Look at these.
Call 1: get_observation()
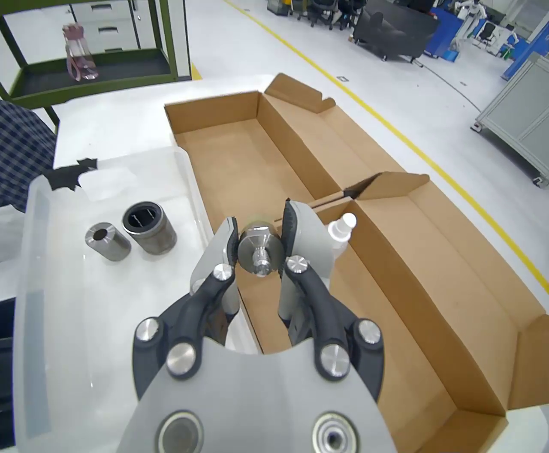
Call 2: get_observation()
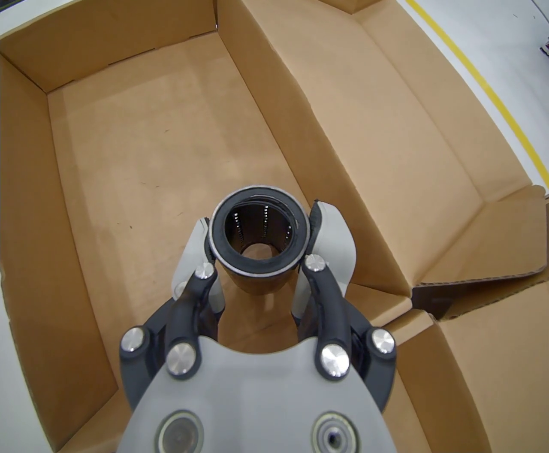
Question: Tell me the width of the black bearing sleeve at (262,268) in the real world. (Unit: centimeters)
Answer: 5.2 cm

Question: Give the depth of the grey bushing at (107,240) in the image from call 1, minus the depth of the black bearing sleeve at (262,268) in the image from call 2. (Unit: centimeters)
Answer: 16.4 cm

